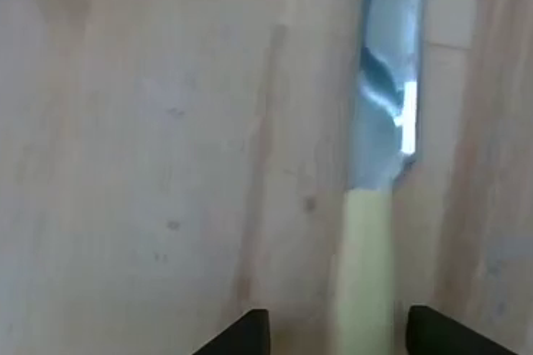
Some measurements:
To crop the blade located at x=388, y=78 out of the photo while keeping the cream handle located at x=368, y=337, which edge should you trim from: bottom or top? Format: JSON
Answer: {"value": "top"}
Once the picture is rotated 180 degrees, which would have the smaller top-origin y pixel value, the cream handle located at x=368, y=337 or the blade located at x=388, y=78? Format: JSON
Answer: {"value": "the cream handle"}
If someone blew on the blade located at x=388, y=78 from the side facing away from the middle of the photo, which way would it drift in the image, right or left? Format: JSON
Answer: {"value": "left"}
